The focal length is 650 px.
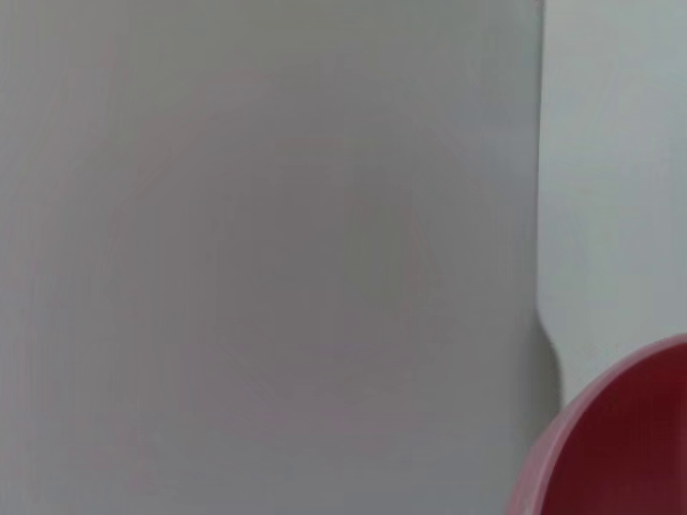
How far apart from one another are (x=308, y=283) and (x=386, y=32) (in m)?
0.229

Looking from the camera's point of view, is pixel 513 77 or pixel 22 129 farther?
pixel 513 77

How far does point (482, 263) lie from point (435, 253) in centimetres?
3.9

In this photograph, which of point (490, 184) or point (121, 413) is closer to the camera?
point (121, 413)

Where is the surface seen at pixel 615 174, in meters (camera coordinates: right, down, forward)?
(0.193, -0.060, 0.457)

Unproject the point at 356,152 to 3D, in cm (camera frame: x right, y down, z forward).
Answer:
(1.5, -7.9, 48.0)

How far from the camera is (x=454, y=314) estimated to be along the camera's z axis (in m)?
0.463

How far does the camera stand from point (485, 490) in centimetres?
43.6

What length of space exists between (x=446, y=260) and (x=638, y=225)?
0.420 feet

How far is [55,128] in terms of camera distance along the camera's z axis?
405 mm

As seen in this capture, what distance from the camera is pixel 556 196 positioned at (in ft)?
1.661

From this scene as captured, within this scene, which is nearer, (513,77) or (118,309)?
(118,309)

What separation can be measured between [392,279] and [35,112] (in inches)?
9.89

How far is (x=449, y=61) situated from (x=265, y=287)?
0.258 metres

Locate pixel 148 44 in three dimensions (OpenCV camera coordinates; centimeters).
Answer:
(-12.7, -14.6, 44.7)

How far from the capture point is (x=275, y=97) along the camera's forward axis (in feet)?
1.553

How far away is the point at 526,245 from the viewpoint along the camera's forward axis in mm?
512

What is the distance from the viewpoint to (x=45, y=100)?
0.408 meters

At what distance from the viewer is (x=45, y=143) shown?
1.309 ft

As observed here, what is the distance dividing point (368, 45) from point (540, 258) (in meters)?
0.213

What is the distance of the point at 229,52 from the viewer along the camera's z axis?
0.468m
